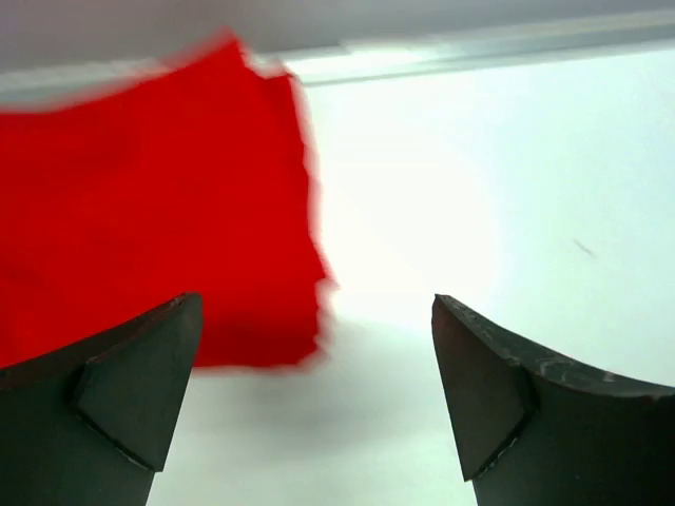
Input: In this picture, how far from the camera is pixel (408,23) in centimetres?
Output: Roughly 32.3 centimeters from the viewpoint.
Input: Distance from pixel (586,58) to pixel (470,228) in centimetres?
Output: Close to 18.7 centimeters.
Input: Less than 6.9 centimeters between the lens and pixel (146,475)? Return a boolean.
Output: False
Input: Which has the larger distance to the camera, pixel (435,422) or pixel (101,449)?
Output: I think pixel (435,422).
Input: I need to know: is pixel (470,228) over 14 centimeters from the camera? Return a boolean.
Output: True
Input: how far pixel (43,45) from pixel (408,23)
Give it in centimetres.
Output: roughly 27.0 centimeters
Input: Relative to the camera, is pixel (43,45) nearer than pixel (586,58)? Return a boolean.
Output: True
